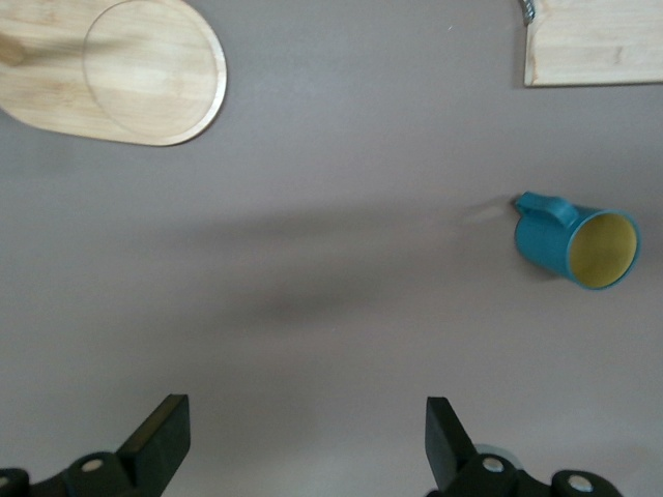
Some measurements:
<question>Which side of the image centre is crowded by the cup, right or left?</question>
<answer>right</answer>
<question>With the gripper at the image centre, which of its sides is more likely to bump the cup, right or left?</question>
<answer>right</answer>
<question>If the image is split into two equal columns numbered 0 and 1 from the right, which holds the handle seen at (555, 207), column 1 or column 0?</question>
<answer>column 0</answer>
